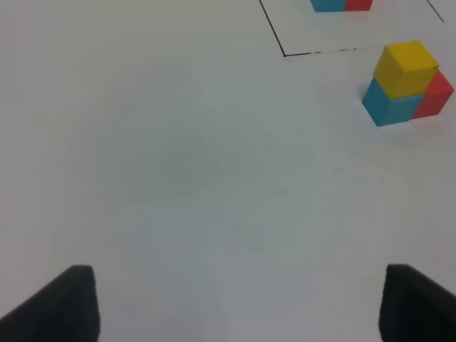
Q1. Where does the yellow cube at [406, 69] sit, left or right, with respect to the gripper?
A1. That's right.

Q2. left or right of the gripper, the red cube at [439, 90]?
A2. I'm going with right.

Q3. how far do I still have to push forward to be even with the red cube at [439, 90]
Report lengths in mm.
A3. That'd be 346mm.

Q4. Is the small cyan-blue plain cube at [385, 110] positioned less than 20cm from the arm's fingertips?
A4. No

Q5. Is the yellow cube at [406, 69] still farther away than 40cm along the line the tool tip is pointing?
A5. No

